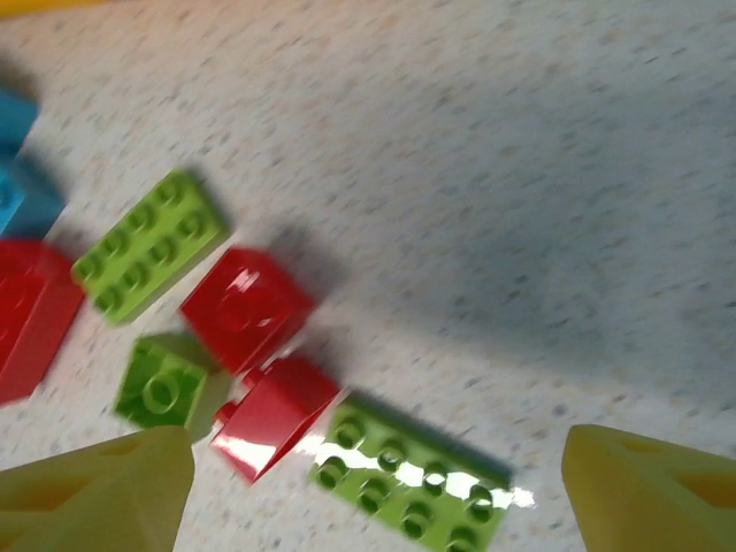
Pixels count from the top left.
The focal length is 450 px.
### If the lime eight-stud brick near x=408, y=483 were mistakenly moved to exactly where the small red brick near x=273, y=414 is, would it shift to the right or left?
Left

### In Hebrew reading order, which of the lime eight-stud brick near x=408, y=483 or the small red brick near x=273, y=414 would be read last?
The small red brick

